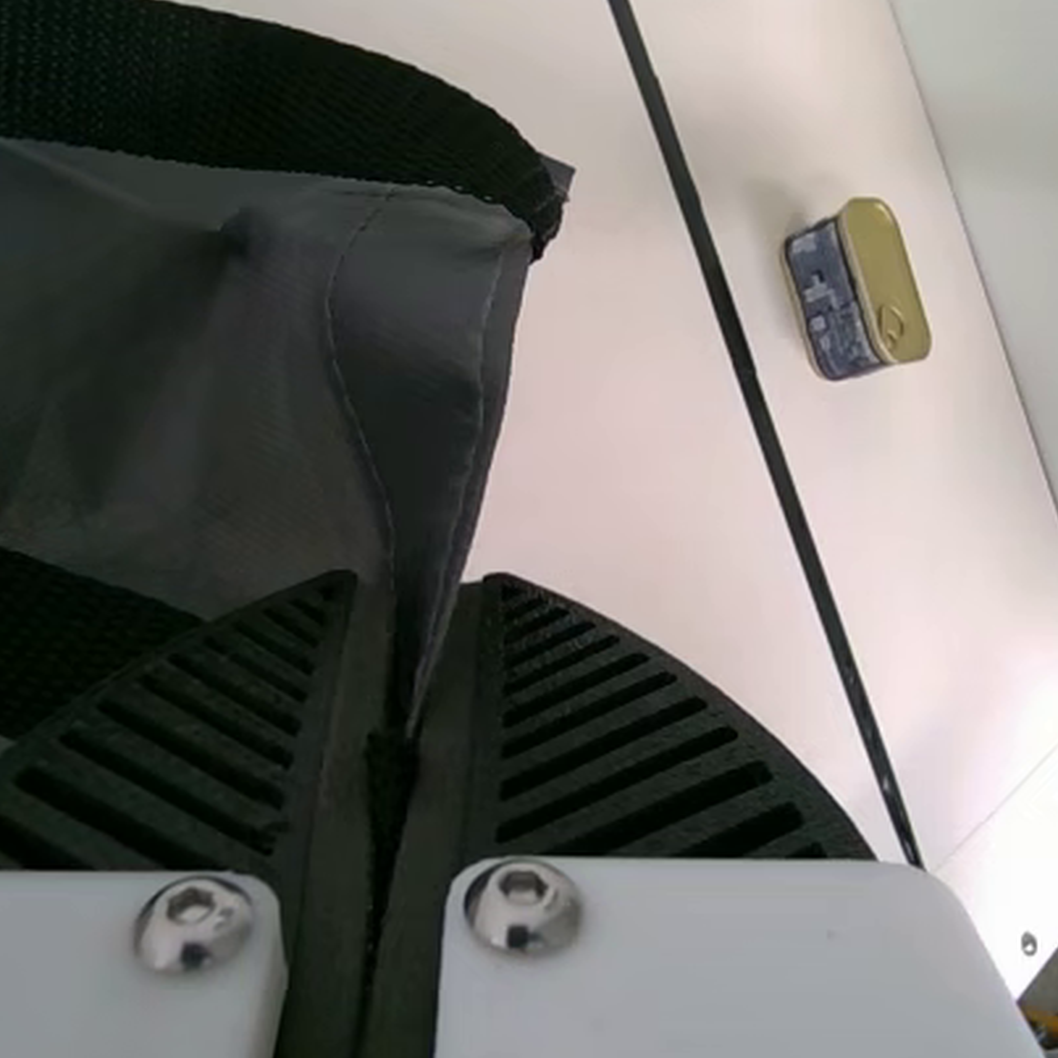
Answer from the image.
### Looking at the picture, what's the actual width of the gold-lidded tin at (849, 276)?
~2.7 inches

### Depth reading at the gold-lidded tin at (849, 276)?
~22.9 inches

